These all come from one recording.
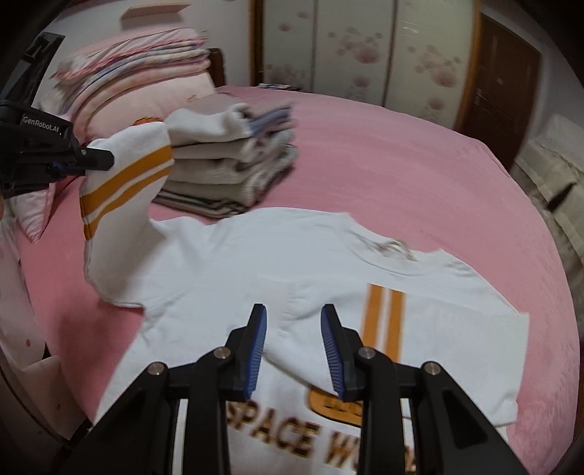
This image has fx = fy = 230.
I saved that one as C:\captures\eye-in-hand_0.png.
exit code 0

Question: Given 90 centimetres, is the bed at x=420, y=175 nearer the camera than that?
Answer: yes

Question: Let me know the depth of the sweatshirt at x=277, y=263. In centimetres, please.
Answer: 27.8

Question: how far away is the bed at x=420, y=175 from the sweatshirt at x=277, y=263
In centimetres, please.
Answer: 44.6

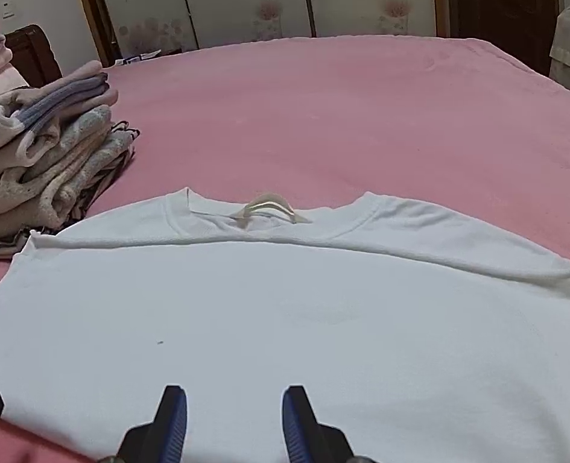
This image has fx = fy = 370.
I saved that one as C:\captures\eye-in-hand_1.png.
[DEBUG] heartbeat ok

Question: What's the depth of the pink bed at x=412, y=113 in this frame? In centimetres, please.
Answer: 49.4

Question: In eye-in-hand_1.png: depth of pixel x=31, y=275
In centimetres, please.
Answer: 27.8

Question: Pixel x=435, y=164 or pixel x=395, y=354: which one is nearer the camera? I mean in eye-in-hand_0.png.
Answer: pixel x=395, y=354

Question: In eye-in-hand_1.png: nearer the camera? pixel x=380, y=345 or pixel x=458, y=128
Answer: pixel x=380, y=345

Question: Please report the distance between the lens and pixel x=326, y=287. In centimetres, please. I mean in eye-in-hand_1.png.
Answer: 23.3

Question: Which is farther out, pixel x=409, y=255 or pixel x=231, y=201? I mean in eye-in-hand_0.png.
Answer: pixel x=231, y=201

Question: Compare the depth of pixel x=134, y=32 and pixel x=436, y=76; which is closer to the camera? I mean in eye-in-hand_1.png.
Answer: pixel x=436, y=76

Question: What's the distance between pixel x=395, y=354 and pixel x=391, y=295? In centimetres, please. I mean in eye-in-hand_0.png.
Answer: 7.5

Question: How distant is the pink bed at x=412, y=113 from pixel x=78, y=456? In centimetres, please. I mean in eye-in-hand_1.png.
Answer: 54.2

